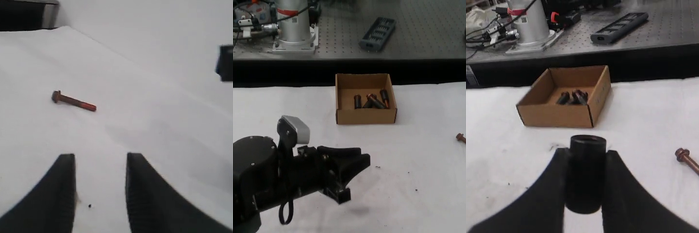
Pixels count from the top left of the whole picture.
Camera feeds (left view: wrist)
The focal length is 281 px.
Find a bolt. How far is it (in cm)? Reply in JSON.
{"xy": [73, 101], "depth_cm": 43.1}
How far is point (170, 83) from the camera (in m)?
0.723
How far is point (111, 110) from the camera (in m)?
0.472
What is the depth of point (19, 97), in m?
0.404
